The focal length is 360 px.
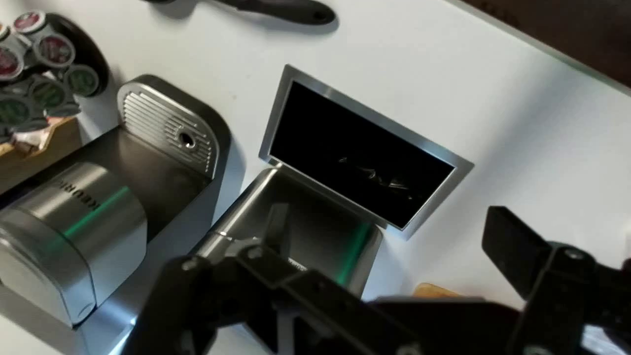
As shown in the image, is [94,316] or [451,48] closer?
[451,48]

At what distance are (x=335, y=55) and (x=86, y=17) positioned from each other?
16.68 inches

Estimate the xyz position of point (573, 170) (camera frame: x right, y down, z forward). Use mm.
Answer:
(304, -10, 431)

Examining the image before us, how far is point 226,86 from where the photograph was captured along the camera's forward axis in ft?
1.83

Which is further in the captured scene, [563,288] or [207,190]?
[207,190]

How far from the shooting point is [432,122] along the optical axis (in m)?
0.47

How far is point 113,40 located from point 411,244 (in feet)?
1.94

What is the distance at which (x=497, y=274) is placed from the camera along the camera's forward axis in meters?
0.57

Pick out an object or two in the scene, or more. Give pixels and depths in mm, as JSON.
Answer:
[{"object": "metal-framed cutout", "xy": [370, 116], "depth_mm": 494}, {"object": "Keurig coffee maker", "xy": [108, 193], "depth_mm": 432}]

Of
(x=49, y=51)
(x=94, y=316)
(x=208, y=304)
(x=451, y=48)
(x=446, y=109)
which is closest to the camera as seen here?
(x=208, y=304)

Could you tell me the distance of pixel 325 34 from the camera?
45.1 cm

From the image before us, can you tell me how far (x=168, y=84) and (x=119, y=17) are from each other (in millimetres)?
116

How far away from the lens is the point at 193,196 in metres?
0.62

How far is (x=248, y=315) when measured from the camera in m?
0.12

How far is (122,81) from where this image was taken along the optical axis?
63.3 centimetres

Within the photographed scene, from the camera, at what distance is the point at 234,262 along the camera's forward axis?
115 mm

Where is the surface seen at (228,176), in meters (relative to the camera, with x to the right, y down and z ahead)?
(-0.167, -0.004, 0.681)

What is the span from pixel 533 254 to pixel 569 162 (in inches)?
14.91
